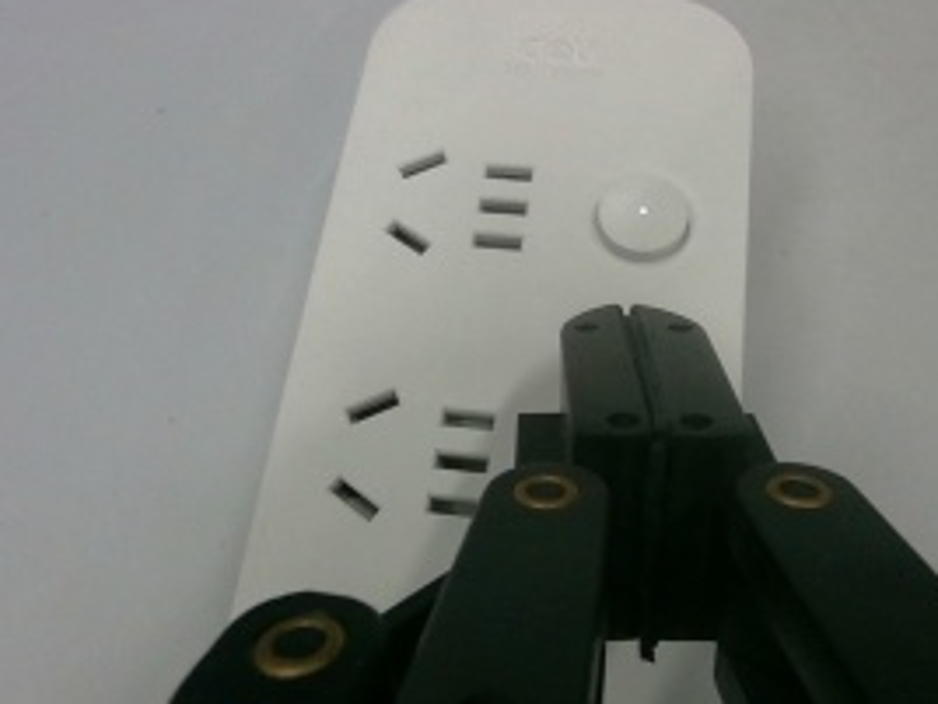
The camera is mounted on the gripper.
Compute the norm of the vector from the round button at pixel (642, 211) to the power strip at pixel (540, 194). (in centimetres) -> Around 1.7 centimetres.
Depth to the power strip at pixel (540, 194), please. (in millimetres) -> Around 125 millimetres.
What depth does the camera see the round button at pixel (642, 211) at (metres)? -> Around 0.121 metres.
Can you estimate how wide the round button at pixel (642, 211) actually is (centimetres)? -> Around 1.4 centimetres.
